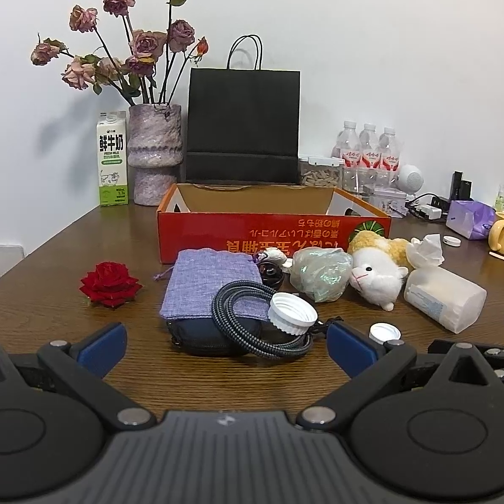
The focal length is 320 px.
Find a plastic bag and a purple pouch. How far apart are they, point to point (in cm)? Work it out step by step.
Plastic bag: pixel (320, 271), depth ≈ 31.0 cm
Purple pouch: pixel (470, 217), depth ≈ 56.2 cm
Gap across the image ≈ 47.1 cm
Depth gap = 56.2 - 31.0 = 25.2 cm
Total distance = √(gap across the image² + depth gap²) = √(47.1² + 25.2²) = 53.4 cm
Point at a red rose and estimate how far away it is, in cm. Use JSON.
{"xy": [108, 286], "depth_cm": 30.7}
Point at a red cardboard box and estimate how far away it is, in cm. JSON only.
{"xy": [247, 220], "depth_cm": 38.7}
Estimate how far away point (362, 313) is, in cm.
31.1
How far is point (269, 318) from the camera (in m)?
0.253
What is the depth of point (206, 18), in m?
0.678
